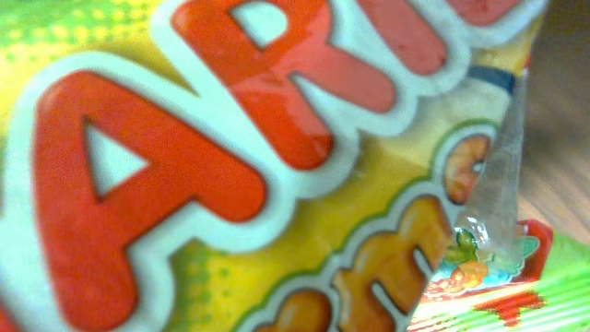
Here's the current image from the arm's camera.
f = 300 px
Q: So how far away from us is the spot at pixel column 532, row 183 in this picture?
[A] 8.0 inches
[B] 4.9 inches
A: [B] 4.9 inches
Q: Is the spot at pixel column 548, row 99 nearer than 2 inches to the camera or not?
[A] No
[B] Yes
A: [A] No
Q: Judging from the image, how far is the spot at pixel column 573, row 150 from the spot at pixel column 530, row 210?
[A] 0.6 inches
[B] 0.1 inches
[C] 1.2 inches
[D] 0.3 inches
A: [C] 1.2 inches
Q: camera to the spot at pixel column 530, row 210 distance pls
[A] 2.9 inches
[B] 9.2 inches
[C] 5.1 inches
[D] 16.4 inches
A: [C] 5.1 inches
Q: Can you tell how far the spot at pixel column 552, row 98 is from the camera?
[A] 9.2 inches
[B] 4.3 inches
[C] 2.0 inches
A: [B] 4.3 inches
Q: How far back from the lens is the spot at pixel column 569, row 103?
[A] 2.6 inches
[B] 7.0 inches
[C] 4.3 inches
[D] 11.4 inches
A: [C] 4.3 inches
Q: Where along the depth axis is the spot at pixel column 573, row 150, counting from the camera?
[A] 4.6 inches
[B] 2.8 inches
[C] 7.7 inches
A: [A] 4.6 inches
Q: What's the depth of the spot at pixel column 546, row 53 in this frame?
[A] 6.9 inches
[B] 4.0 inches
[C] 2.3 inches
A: [B] 4.0 inches
